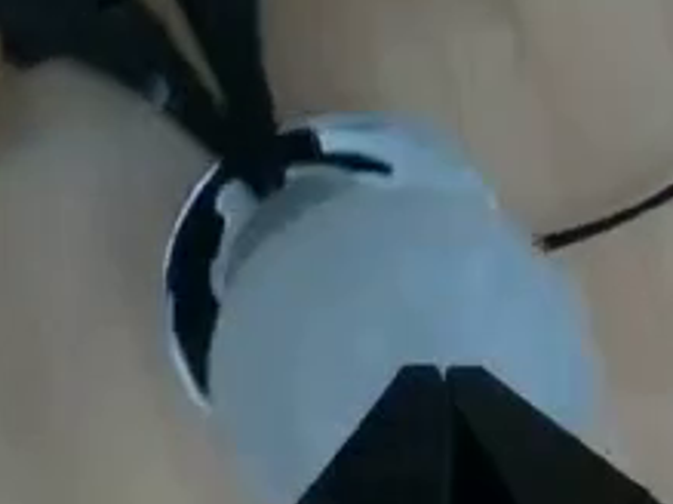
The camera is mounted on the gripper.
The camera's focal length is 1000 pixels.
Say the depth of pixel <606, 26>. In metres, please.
0.295

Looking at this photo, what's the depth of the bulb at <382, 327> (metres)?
0.140

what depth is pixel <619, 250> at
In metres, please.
0.303

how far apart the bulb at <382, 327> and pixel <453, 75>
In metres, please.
0.168

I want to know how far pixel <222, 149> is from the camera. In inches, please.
9.9

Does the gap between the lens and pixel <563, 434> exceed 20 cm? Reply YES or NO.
NO

